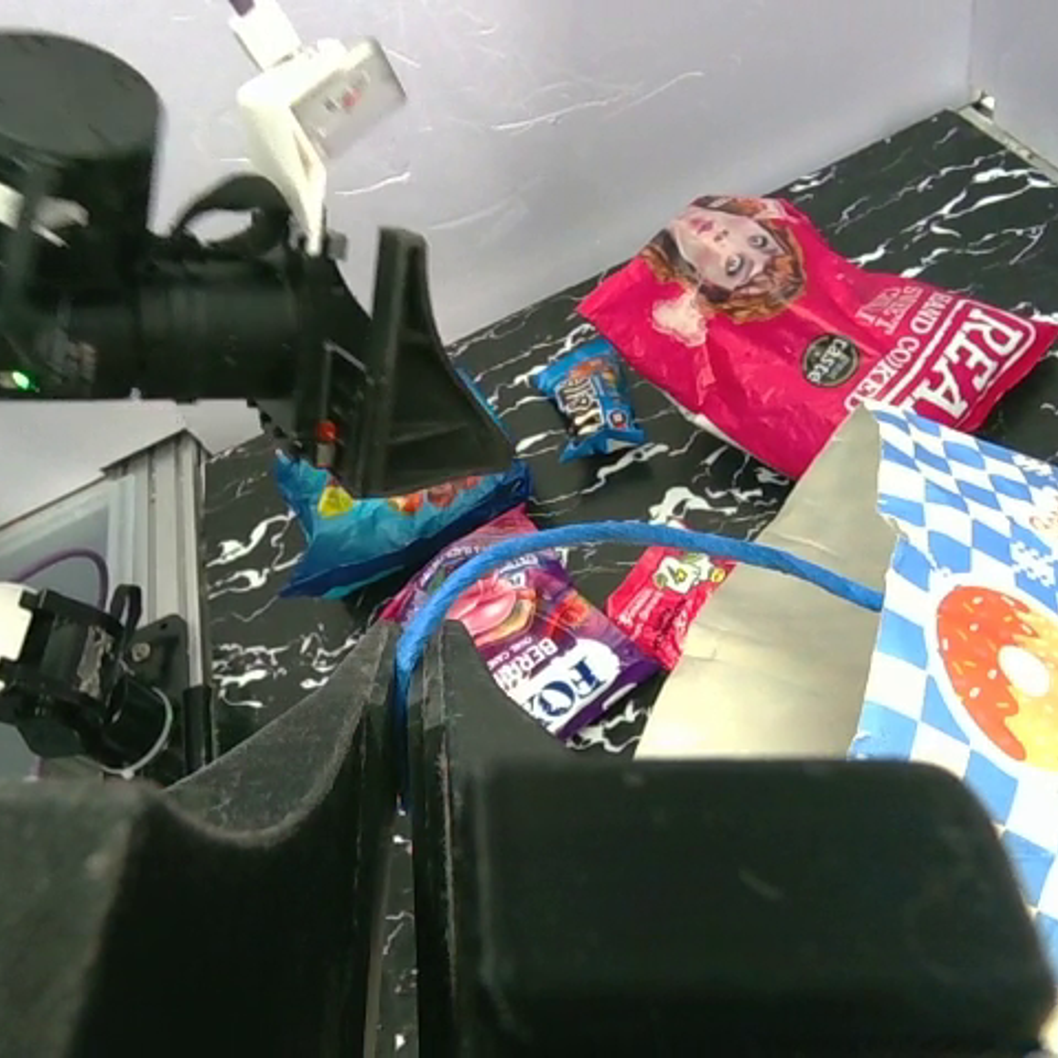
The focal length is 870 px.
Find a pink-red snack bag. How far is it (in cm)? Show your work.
Pixel: (739, 314)
Endpoints: (626, 264), (978, 426)
Span in the image = √((978 − 626)² + (426 − 264)²) = 387 px
Physical span ≈ 22.9 cm
Distance from the camera = focal length × physical span / span in the image = 870 × 22.9 / 387 = 51.5 cm
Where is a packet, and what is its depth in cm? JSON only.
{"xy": [583, 380], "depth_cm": 63.3}
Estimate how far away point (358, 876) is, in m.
0.095
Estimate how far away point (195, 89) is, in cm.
59.4
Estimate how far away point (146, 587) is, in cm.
72.7
